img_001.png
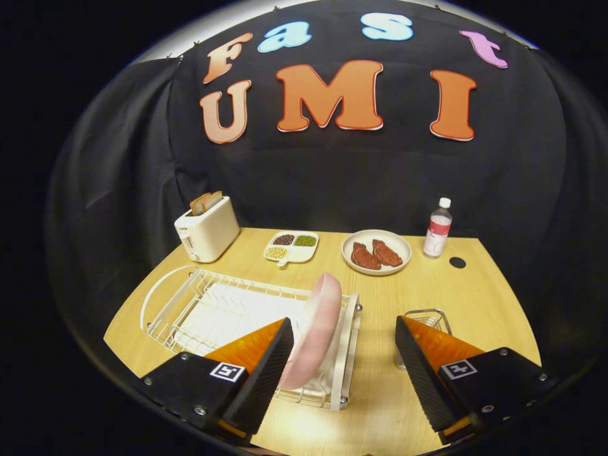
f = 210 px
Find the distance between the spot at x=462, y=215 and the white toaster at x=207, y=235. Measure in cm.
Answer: 81.9cm
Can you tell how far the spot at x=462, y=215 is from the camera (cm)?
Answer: 55.9cm
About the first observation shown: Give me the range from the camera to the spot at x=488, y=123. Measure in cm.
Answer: 36.7cm
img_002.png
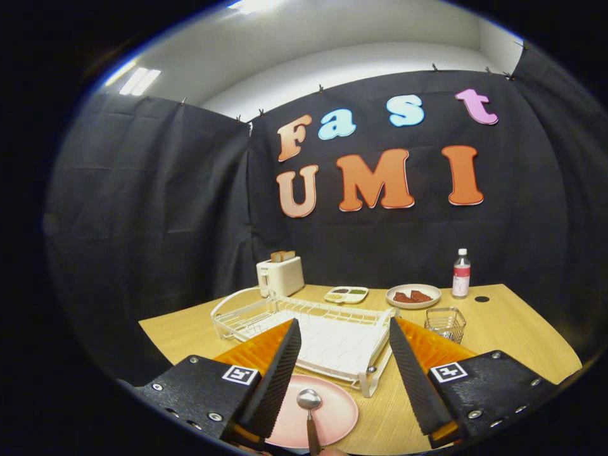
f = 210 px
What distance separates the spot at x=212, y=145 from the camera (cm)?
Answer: 119.3cm
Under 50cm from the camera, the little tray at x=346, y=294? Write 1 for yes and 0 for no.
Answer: 0
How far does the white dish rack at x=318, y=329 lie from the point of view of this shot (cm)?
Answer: 47.8cm
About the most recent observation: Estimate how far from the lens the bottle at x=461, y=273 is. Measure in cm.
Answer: 49.8cm
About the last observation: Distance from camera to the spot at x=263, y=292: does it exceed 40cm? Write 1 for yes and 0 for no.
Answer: 1
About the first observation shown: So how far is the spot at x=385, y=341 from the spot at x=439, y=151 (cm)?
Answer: 60.4cm
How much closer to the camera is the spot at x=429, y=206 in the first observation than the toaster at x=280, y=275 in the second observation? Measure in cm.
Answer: 15.4cm
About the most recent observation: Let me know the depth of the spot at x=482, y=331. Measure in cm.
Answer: 28.1cm
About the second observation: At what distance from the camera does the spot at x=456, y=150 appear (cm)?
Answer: 64.3cm
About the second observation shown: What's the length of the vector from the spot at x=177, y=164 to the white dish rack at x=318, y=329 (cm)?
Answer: 120.0cm
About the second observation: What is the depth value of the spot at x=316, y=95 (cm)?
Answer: 111.7cm
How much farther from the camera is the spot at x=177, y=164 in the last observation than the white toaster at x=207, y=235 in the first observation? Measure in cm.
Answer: 45.1cm
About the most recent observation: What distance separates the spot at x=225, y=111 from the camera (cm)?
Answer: 181.5cm
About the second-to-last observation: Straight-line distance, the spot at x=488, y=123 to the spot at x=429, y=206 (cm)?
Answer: 40.9cm
